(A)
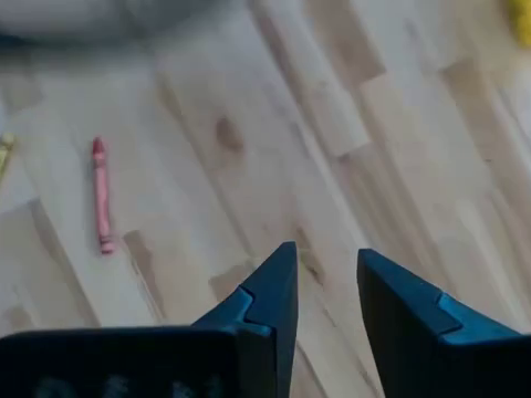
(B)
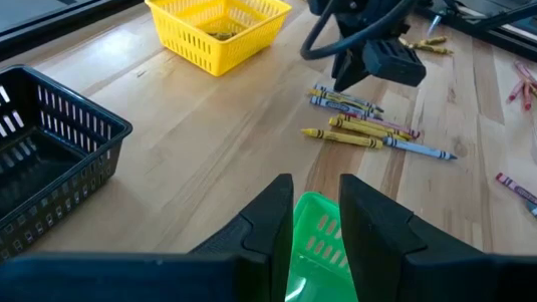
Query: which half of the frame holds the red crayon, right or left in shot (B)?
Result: right
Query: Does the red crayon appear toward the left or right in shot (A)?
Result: left
